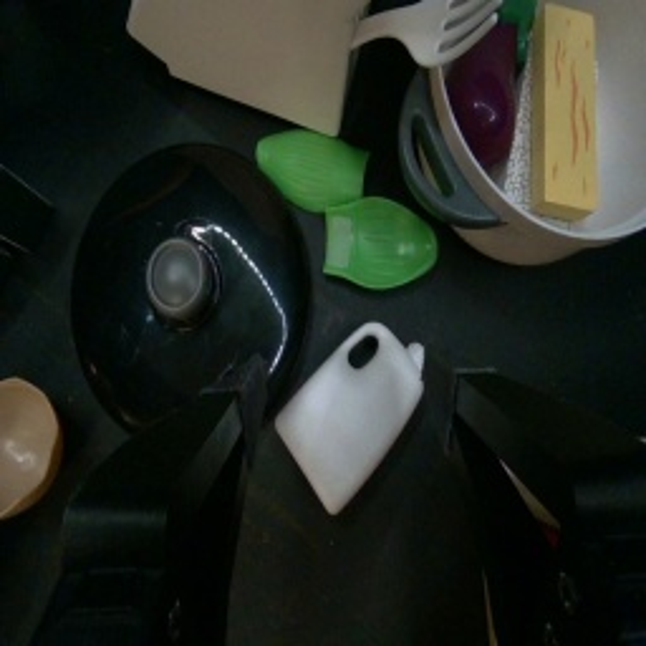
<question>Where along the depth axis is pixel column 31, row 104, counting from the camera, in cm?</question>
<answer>27.3 centimeters</answer>
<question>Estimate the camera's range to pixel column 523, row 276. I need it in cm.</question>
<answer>27.1 centimeters</answer>
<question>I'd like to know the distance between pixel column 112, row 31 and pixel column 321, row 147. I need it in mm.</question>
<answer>167 millimeters</answer>
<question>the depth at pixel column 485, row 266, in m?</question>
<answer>0.271 meters</answer>
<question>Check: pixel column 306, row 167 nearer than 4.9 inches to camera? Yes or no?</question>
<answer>no</answer>
